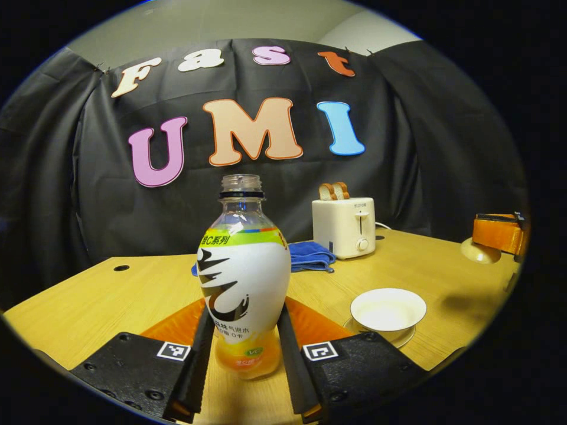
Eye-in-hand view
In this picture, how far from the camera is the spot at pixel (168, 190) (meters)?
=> Estimated at 0.577 m.
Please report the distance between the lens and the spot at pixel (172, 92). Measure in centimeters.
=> That's 54.3 cm.
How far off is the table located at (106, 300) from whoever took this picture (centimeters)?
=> It's about 20.0 cm away.
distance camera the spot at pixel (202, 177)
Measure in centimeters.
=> Looks like 60.6 cm.
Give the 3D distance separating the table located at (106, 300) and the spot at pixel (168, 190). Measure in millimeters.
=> Just about 482 mm.
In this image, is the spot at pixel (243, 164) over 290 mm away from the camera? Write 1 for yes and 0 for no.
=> 1
